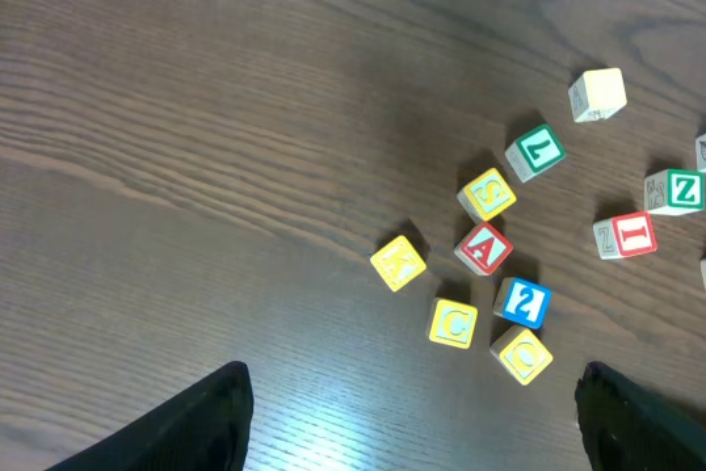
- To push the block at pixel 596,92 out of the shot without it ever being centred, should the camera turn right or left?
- left
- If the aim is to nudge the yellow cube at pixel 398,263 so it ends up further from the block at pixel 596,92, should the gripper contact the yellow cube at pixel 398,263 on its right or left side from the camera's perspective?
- right
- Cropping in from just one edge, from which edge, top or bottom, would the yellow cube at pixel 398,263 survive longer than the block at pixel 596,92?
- top
